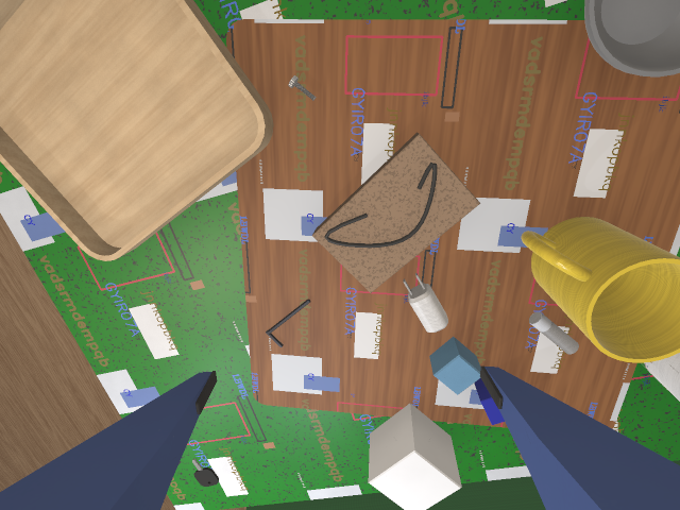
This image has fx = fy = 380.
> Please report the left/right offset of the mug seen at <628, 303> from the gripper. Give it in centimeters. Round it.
23 cm right.
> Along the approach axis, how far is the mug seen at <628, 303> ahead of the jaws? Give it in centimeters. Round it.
18 cm.
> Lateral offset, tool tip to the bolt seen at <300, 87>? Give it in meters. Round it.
0.04 m left.
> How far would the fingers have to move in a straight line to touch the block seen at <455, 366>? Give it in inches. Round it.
10 in.
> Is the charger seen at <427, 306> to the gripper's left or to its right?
Right.
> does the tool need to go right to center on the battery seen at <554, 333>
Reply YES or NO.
YES.
